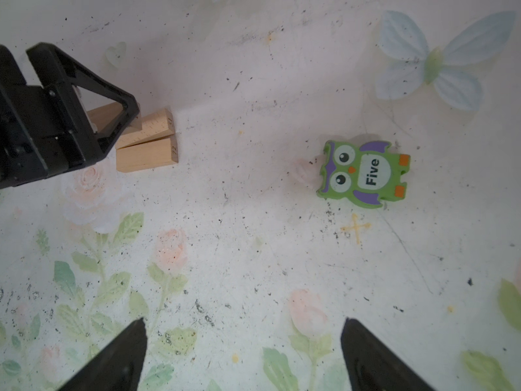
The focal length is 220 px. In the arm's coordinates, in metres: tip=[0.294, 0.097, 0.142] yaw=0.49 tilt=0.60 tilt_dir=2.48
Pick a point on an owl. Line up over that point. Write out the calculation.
Owl: at (362, 171)
Going straight down, the gripper lands at: (278, 269)
Offset right in the image ≈ 0.077 m
Offset up in the image ≈ 0.086 m
Image right, in the arm's axes = (cos(yaw), sin(yaw)) = (cos(0.49), sin(0.49)) = (0.882, 0.471)
Image up, in the arm's axes = (-sin(yaw), cos(yaw)) = (-0.471, 0.882)
Move = offset right * image right + offset up * image up = 0.077 * (0.882, 0.471) + 0.086 * (-0.471, 0.882) = (0.027, 0.112) m
Target = tip + move = (0.294, 0.097) + (0.027, 0.112) = (0.321, 0.209) m
Distance to move = sqrt(0.027^2 + 0.112^2) = 0.115 m
Lined up already (within 0.02 m)? 0.115 >= 0.02, so no
